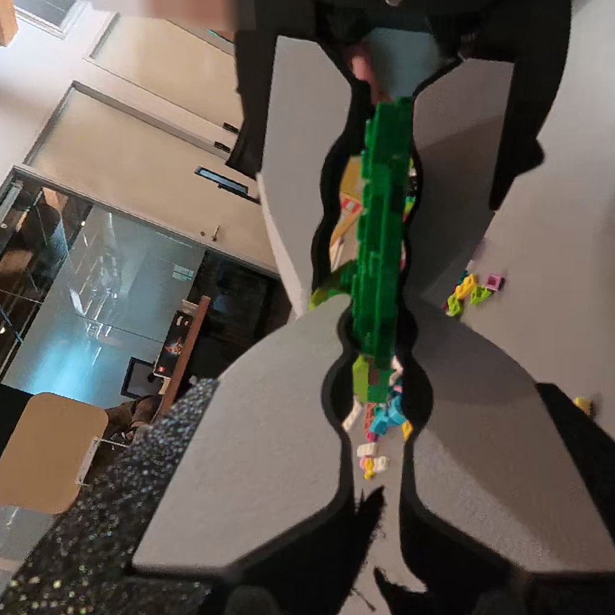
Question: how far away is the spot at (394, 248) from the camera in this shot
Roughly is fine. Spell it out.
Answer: nine centimetres

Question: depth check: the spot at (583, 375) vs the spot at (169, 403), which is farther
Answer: the spot at (169, 403)

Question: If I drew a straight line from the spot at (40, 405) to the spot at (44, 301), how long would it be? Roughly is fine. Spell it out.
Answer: two hundred sixty centimetres

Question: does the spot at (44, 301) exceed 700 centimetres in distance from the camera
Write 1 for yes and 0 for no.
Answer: 0

